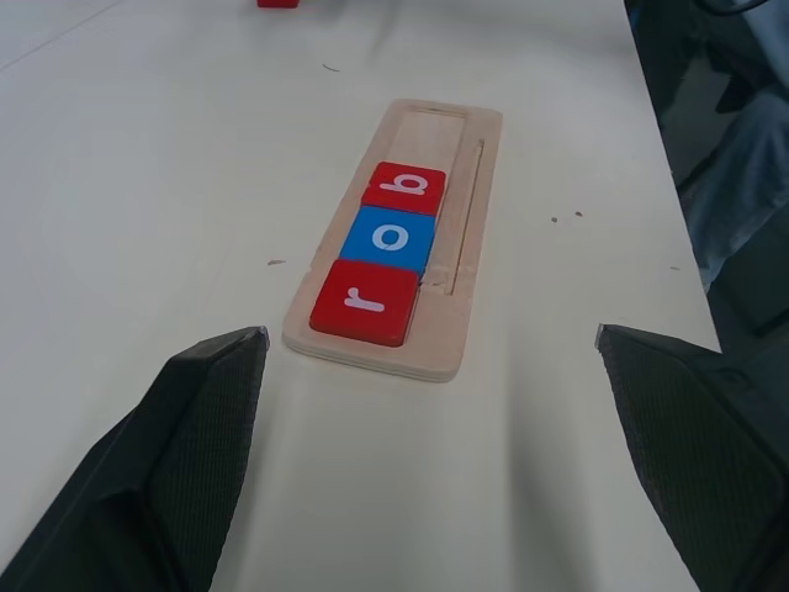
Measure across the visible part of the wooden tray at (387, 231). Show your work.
True size ≈ 6.4 cm
Edge pixels: (331, 221), (479, 249)
Size in the image = √((479 - 331)² + (249 - 221)²) = 151 px
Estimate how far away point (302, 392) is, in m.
0.16
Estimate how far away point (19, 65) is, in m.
0.28
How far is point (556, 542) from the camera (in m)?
0.13
